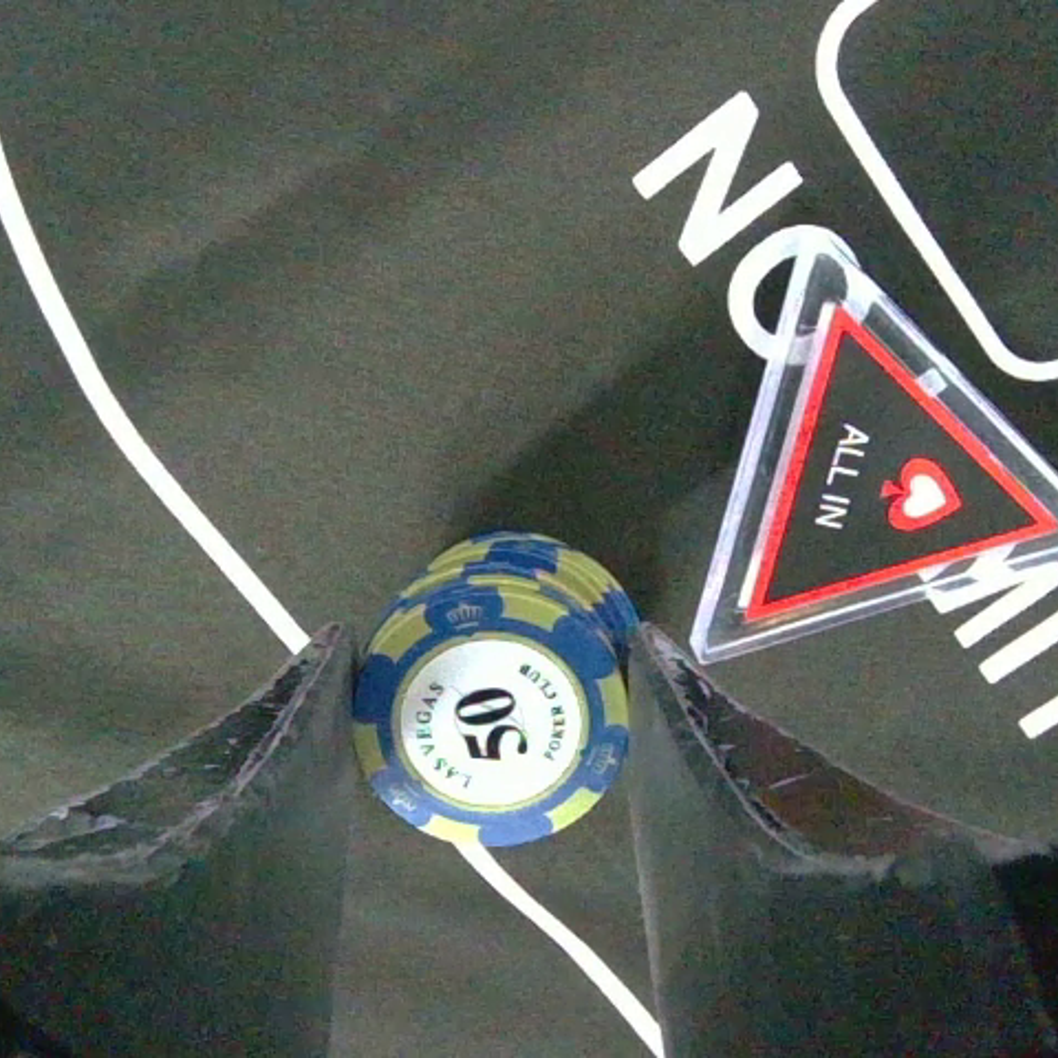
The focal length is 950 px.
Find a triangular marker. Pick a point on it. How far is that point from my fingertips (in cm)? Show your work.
Where the fingertips would meet: at (490, 644), depth ≈ 14.9 cm
Triangular marker: at (893, 486), depth ≈ 15.4 cm
Ahead = object depth − fingertip depth = 15.4 − 14.9 = 0.5 cm
Right of the fingertips ≈ 6.6 cm
Down from the fingertips ≈ -2.5 cm
Total distance = √(ahead² + right² + down²) = √(0.5² + 6.6² + (-2.5)²) = 7.1 cm
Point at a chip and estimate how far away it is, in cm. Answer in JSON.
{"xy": [490, 732], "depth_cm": 13.5}
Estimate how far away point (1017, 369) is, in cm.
15.8
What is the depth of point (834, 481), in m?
0.154
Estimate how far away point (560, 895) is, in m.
0.183
